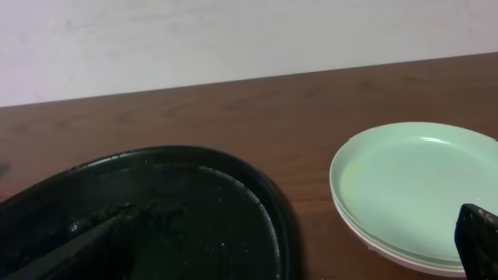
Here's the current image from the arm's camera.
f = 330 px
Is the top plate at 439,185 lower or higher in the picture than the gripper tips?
higher

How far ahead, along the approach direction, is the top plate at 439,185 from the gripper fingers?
roughly 19.6 cm

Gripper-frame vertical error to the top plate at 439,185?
down 12.4 cm

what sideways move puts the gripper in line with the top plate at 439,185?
right 15.2 cm

